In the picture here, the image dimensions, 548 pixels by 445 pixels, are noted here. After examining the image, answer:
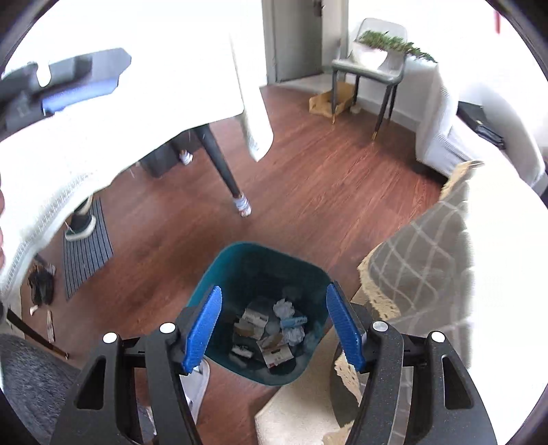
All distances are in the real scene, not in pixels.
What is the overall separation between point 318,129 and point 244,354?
48.57 inches

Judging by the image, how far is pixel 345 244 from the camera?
70.5cm

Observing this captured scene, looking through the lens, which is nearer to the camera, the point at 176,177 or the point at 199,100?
the point at 199,100

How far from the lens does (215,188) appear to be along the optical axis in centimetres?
90.3

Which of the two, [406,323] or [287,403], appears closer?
[406,323]

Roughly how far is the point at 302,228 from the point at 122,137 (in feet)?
2.06

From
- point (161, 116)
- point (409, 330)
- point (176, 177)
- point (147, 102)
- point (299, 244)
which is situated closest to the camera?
point (409, 330)

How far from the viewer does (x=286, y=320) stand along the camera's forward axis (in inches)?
20.44

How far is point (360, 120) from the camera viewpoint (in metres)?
1.26

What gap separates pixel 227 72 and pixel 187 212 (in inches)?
24.46

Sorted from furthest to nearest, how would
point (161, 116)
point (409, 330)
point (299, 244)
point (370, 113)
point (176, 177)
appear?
point (370, 113)
point (176, 177)
point (299, 244)
point (161, 116)
point (409, 330)

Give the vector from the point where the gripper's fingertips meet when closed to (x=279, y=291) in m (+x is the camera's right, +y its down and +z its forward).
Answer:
(0.014, 0.121, 0.404)

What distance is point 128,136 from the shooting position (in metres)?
0.29

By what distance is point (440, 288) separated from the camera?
135 millimetres

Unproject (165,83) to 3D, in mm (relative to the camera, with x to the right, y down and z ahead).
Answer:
(-198, -271, 279)

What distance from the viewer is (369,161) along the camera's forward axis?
38.43 inches

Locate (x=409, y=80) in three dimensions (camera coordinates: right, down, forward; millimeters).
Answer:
(937, -1033, 935)

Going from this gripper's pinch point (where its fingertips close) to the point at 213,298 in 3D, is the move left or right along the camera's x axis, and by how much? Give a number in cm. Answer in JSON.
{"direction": "left", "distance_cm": 3.2}

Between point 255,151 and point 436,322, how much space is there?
20.23 inches

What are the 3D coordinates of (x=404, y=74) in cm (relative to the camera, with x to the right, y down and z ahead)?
(89.9, -106.8, 92.3)

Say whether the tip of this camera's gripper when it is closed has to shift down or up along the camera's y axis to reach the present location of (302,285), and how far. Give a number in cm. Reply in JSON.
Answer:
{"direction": "down", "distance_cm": 8.3}

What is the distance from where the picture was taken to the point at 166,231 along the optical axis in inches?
30.88

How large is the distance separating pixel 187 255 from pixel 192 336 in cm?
70.3

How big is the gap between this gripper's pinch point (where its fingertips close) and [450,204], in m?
0.18

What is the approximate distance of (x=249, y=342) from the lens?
525mm

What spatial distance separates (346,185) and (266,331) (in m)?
0.68

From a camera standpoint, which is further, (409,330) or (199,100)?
(199,100)
